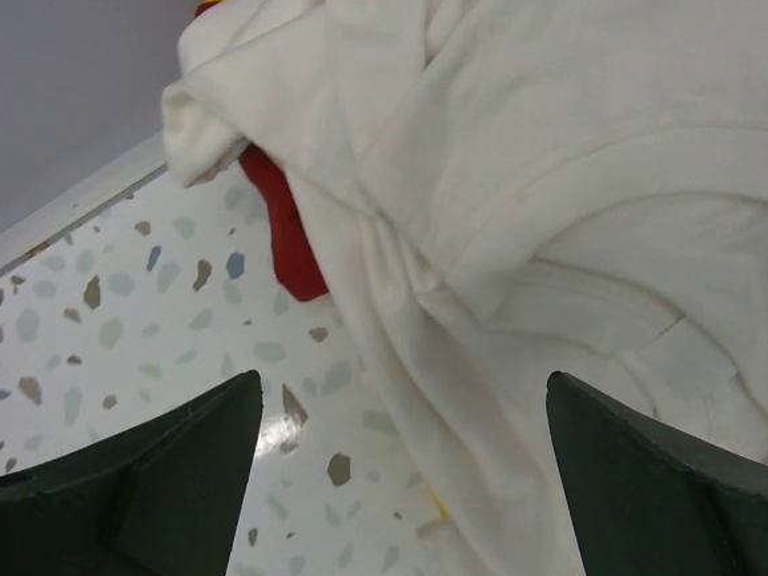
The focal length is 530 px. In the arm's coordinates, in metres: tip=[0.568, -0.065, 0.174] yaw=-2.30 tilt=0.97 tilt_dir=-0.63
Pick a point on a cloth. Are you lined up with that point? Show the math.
Cloth: at (558, 182)
Going straight down, the gripper lands at: (428, 380)
Error right in the picture ≈ 0.050 m
Error up in the picture ≈ 0.072 m
Picture right, in the arm's axes = (cos(yaw), sin(yaw)) = (cos(-2.30), sin(-2.30)) = (-0.666, -0.746)
Picture up, in the arm's axes = (-sin(yaw), cos(yaw)) = (0.746, -0.666)
Move = error right * picture right + error up * picture up = 0.050 * (-0.666, -0.746) + 0.072 * (0.746, -0.666) = (0.020, -0.085) m
New position = tip + move = (0.568, -0.065) + (0.020, -0.085) = (0.588, -0.150) m
Distance to move = sqrt(0.020^2 + (-0.085)^2) = 0.087 m
Lined up (within 0.02 m)? 0.087 >= 0.02, so no
